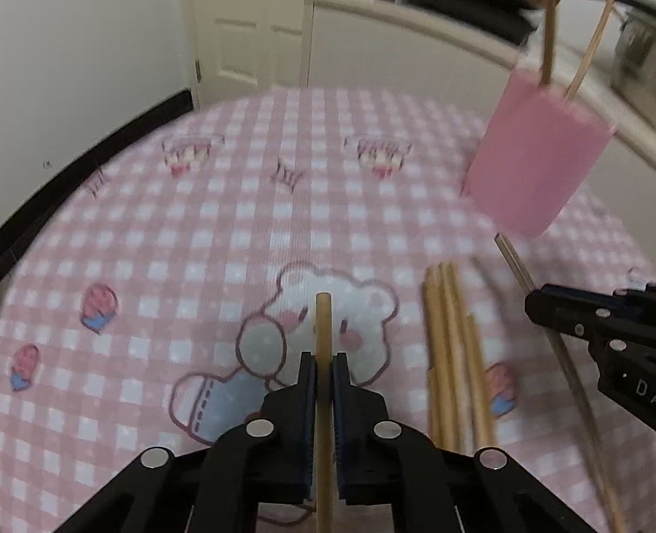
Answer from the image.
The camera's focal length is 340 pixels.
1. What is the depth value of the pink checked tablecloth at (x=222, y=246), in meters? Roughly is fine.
0.20 m
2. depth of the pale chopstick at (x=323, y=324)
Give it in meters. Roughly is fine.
0.13 m
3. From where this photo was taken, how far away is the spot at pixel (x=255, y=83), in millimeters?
1238 mm
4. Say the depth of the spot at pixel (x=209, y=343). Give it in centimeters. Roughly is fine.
16 cm
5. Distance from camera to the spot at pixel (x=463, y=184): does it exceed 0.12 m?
Yes
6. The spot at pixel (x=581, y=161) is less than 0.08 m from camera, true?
No
